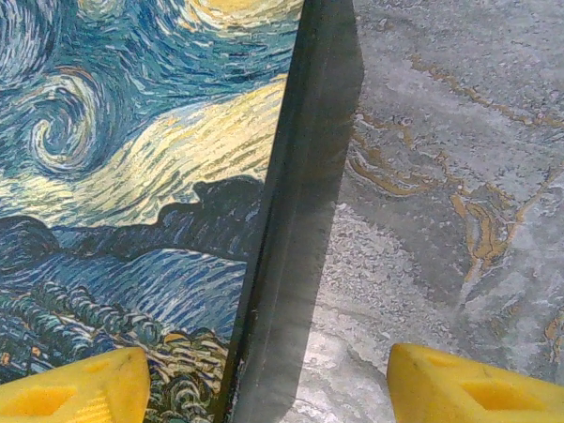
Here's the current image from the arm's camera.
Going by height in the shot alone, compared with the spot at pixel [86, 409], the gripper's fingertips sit higher.
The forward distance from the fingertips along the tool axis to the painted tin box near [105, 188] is 1.3 inches.
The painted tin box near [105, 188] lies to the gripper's left.
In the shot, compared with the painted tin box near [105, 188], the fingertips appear lower.
